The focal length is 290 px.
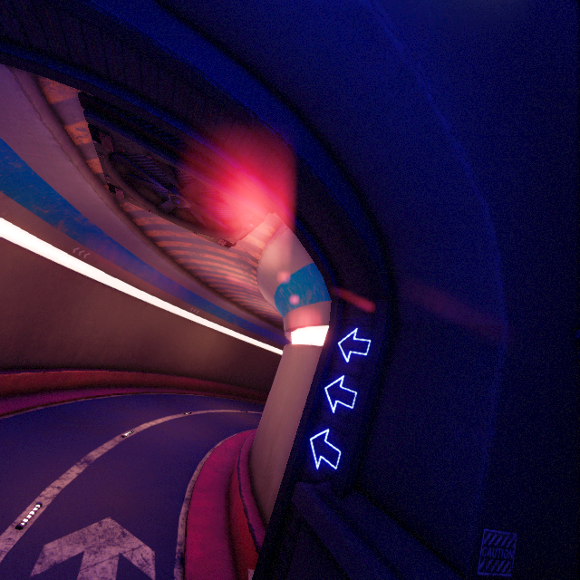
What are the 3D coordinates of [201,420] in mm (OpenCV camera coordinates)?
(-7503, 11043, 24625)

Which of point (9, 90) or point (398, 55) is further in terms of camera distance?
point (9, 90)

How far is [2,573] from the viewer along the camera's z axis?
6.85 meters

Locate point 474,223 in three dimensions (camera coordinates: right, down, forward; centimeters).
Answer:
(339, -122, 533)

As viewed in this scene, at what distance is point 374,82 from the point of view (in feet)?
16.8

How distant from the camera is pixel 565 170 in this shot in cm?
646

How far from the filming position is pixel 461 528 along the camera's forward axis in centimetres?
445

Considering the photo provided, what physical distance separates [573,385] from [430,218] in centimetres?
438

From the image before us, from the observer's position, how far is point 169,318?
30.7 m

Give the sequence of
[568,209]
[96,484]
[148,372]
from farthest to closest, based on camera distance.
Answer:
[148,372], [96,484], [568,209]

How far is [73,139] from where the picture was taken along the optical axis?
10.3m

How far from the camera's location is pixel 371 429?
6680 mm

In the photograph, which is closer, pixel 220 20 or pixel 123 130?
pixel 220 20

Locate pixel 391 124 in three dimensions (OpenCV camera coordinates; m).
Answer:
(1.92, -3.11, 5.45)

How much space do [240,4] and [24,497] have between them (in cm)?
1464

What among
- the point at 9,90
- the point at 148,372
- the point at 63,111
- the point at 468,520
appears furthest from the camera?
the point at 148,372

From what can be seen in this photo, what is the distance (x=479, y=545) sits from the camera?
4.28 metres

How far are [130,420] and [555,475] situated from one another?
2128cm

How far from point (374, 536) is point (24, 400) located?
1975cm

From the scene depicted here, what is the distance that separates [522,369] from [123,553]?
38.0ft

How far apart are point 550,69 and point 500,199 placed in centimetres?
414

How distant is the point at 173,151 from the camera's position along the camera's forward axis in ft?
27.2
